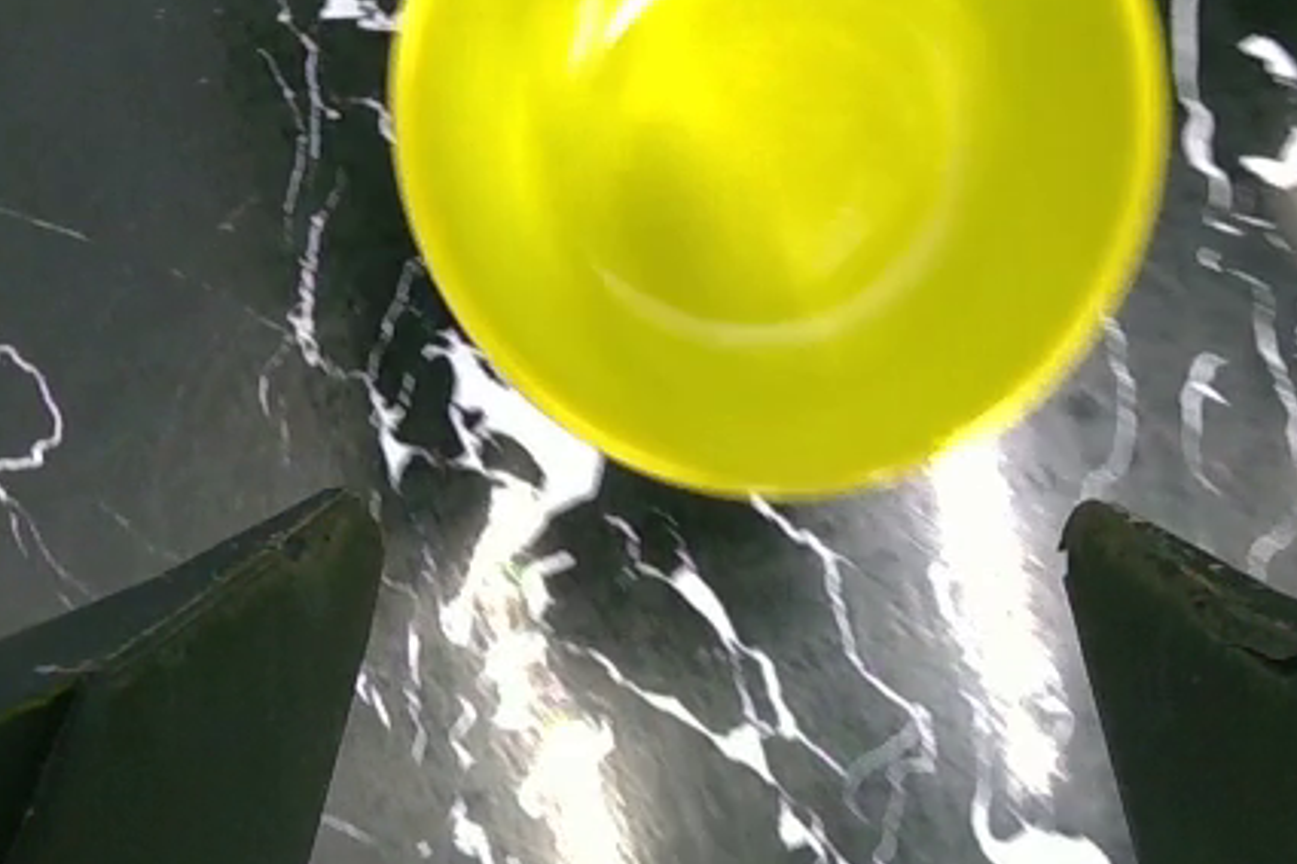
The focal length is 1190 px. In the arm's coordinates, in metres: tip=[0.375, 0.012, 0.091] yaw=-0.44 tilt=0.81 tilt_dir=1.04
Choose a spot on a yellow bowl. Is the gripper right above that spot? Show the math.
Yellow bowl: pixel (782, 53)
Where the gripper would land: (711, 496)
Gap right in the image: about 0.014 m
Gap up in the image: about 0.073 m
Image right, in the arm's axes = (cos(yaw), sin(yaw)) = (cos(-0.44), sin(-0.44)) = (0.905, -0.426)
Image up, in the arm's axes = (-sin(yaw), cos(yaw)) = (0.426, 0.905)
Move = gap right * image right + gap up * image up = 0.014 * (0.905, -0.426) + 0.073 * (0.426, 0.905) = (0.044, 0.060) m
Goal = tip + move = (0.375, 0.012) + (0.044, 0.060) = (0.419, 0.072) m
Length of the move = sqrt(0.044^2 + 0.060^2) = 0.074 m
Lined up (within 0.02 m)? 0.074 >= 0.02, so no
